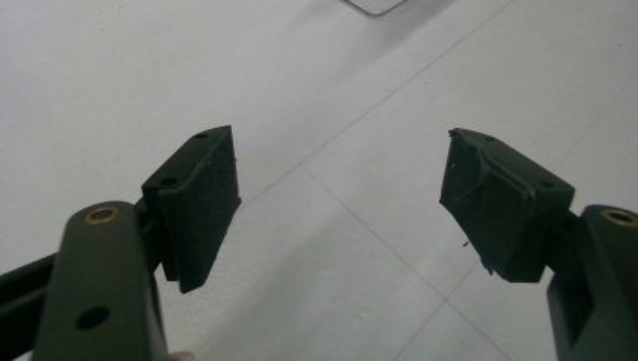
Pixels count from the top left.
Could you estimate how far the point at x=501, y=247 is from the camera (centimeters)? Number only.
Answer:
8.4
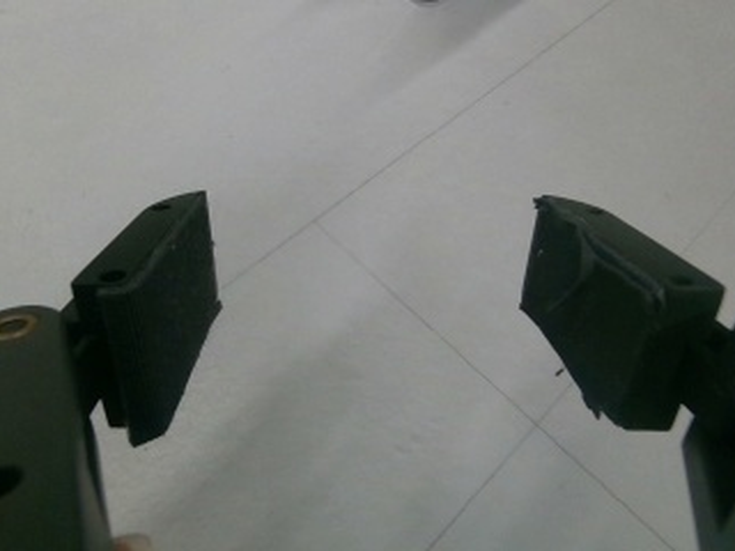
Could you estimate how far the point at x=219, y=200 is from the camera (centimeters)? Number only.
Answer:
17.0
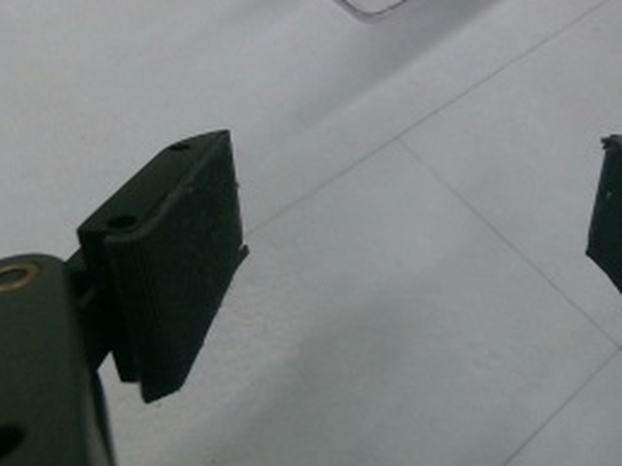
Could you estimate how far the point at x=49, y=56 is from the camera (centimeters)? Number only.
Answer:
20.7
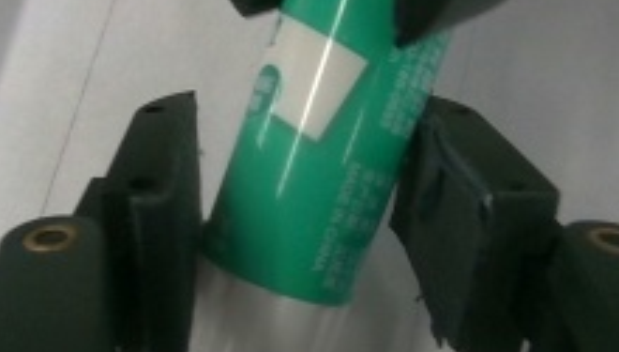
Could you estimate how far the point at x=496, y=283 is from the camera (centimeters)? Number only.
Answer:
7.5
